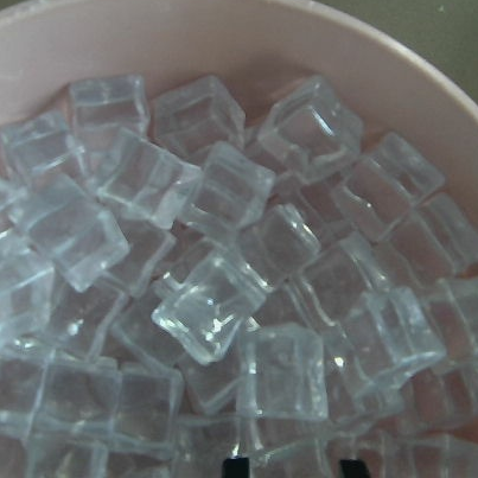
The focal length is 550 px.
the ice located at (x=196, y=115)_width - 1.1 inches
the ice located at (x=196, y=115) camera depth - 6.9 inches
